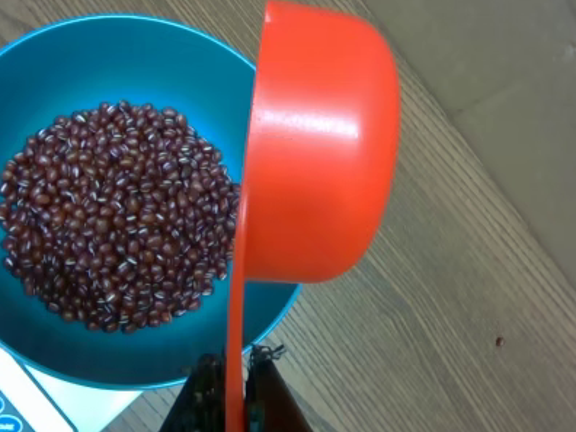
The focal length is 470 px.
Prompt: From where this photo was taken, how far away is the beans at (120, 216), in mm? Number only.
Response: 232

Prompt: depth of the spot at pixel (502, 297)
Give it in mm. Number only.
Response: 404

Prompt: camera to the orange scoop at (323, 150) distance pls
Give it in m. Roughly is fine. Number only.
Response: 0.10

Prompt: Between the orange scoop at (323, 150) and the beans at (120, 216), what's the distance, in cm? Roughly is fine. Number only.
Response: 17

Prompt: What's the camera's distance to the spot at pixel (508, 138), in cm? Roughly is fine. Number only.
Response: 41

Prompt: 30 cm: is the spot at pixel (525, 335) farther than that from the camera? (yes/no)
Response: Yes.

